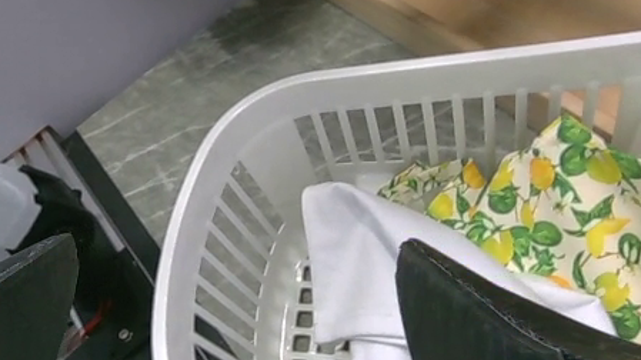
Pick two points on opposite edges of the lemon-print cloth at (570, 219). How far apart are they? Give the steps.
True span: about 9.2 cm
Edge pixels: (538, 274), (612, 149)
Apparent span = sqrt((612 - 538)^2 + (274 - 149)^2) = 145 px
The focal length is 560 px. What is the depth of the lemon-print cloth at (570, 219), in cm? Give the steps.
Distance from the camera = focal length * true span / apparent span = 560 * 9.2 / 145 = 35.5 cm
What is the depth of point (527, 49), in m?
0.377
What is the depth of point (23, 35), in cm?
70.0
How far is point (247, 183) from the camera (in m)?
0.540
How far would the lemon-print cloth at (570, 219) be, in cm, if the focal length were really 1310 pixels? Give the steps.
Distance from the camera = focal length * true span / apparent span = 1310 * 9.2 / 145 = 83.1 cm
